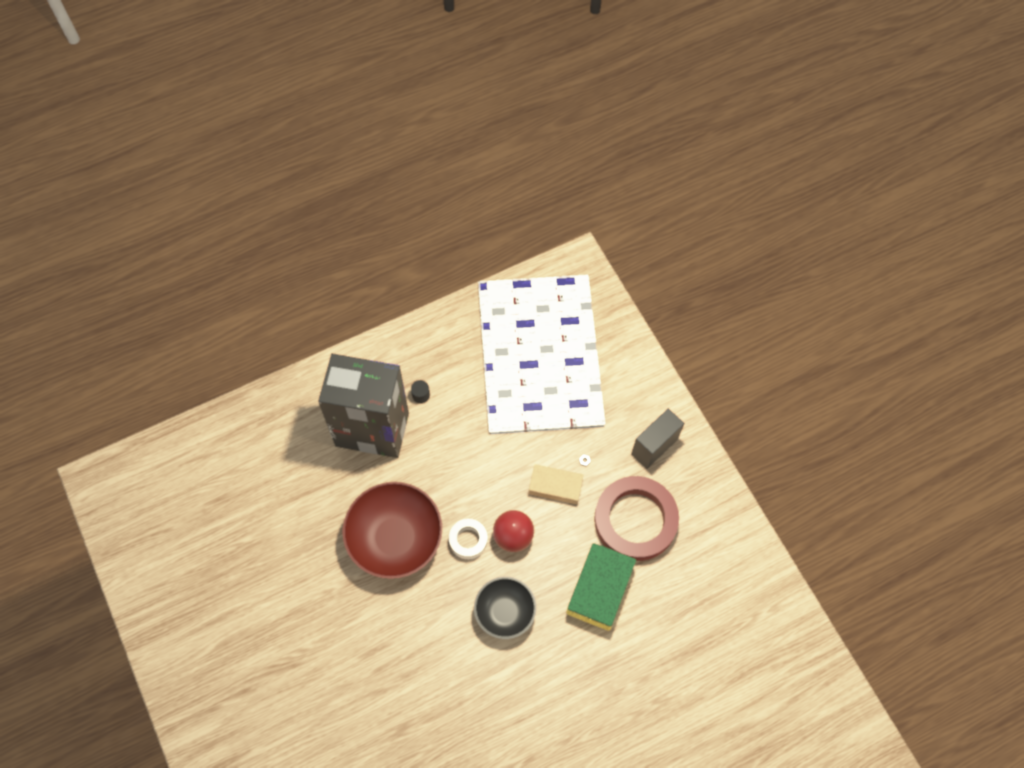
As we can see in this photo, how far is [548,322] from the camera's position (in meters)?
1.69

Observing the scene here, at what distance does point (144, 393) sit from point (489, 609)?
1.32 metres

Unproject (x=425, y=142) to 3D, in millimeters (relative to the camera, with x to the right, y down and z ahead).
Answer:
(-213, -594, 2824)

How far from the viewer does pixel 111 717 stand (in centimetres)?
228.1

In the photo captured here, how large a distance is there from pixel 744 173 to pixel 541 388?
1.36 metres

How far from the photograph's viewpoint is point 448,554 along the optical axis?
156.6 centimetres

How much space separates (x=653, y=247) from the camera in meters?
2.71

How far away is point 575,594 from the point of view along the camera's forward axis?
4.959 feet

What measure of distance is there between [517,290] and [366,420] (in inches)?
13.66

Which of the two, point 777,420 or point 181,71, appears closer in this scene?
point 777,420

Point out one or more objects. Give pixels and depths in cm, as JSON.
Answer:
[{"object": "ball", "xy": [513, 530], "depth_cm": 152.2}]

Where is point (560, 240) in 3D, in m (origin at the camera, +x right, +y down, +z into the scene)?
(0.115, -0.340, 2.719)

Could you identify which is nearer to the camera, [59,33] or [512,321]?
[512,321]

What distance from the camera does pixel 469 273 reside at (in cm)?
268.1

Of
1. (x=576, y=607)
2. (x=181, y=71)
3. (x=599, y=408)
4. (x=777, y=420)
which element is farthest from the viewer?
(x=181, y=71)

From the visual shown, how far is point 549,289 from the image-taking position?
5.627 feet

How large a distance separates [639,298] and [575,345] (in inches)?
39.83

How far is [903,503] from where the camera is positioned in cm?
247.2
